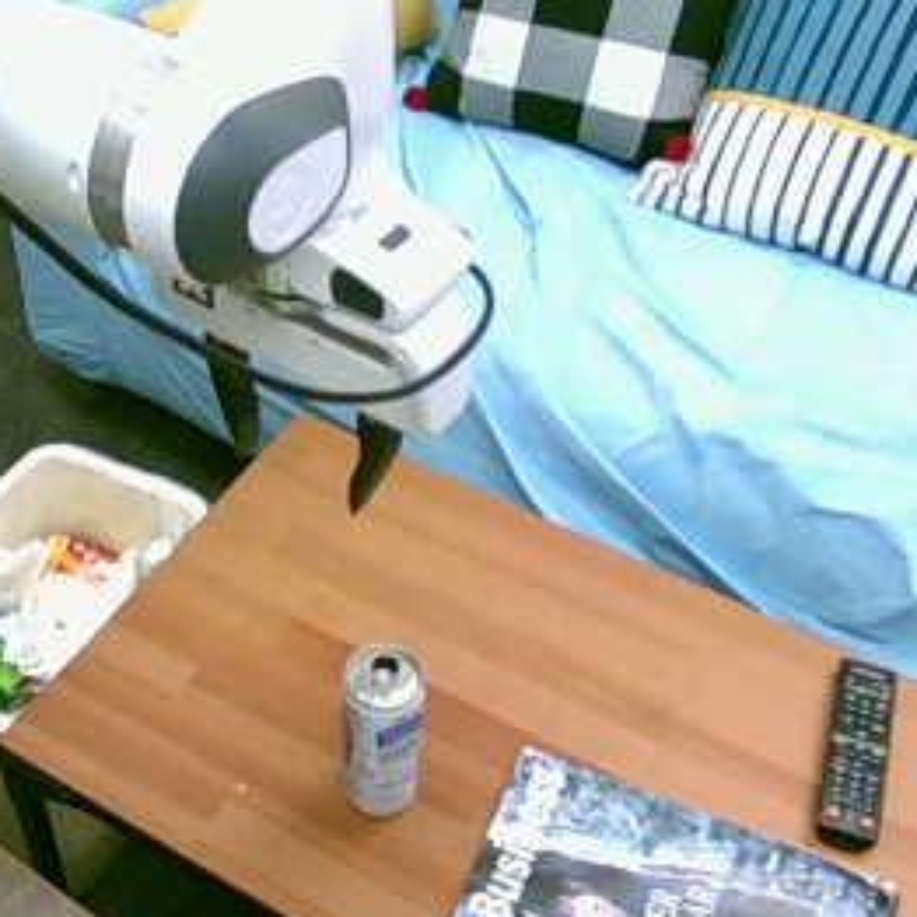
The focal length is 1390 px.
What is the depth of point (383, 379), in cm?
73.4
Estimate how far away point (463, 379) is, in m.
0.731
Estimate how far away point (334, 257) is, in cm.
67.8
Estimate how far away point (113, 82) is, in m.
0.583
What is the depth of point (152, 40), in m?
0.601
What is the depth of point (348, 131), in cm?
60.8
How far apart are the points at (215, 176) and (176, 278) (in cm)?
23.6
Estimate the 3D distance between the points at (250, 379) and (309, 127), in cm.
27.0
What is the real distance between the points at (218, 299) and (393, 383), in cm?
12.0
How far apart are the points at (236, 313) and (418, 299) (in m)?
0.139
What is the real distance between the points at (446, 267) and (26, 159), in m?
0.213
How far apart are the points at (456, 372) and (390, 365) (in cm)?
3.5
